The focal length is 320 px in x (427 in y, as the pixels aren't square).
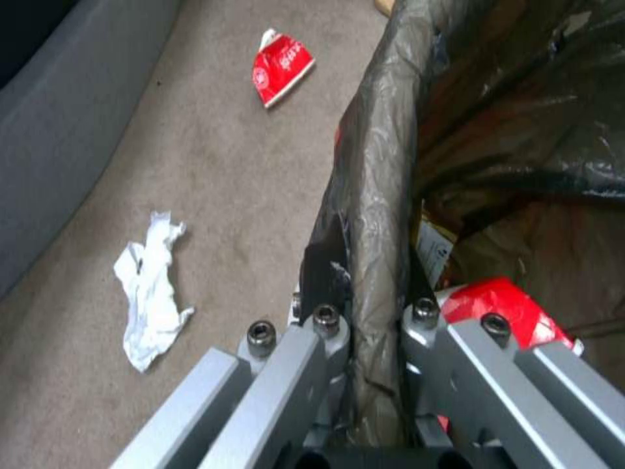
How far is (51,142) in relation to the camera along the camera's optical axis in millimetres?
530

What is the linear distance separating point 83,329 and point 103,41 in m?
0.41

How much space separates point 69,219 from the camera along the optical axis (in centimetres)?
60.1

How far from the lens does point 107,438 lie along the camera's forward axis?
0.44 m

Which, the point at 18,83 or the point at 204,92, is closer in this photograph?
the point at 18,83

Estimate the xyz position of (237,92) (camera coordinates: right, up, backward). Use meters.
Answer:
(-0.170, 0.250, -0.732)

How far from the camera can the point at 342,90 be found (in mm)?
714

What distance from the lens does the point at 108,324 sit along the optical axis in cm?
50.9

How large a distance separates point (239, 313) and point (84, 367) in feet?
0.79

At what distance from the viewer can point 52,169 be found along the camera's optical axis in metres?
0.54

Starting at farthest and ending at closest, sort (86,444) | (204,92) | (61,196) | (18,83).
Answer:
(204,92) → (61,196) → (18,83) → (86,444)

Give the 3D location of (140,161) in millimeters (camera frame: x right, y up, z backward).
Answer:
(-355, 119, -657)

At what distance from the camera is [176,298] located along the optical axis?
1.705 ft

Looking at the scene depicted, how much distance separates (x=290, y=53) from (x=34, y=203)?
0.53 metres

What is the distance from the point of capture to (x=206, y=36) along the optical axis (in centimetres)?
83.5

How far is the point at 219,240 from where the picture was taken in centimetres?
56.2

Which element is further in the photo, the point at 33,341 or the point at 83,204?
the point at 83,204

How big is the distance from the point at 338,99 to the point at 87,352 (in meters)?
0.59

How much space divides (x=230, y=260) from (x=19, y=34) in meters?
0.41

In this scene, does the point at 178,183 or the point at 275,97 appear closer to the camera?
the point at 178,183

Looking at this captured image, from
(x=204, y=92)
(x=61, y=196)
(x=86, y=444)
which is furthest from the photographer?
(x=204, y=92)

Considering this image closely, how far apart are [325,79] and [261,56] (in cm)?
14.9

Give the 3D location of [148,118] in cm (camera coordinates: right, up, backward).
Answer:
(-36.8, 20.1, -71.2)
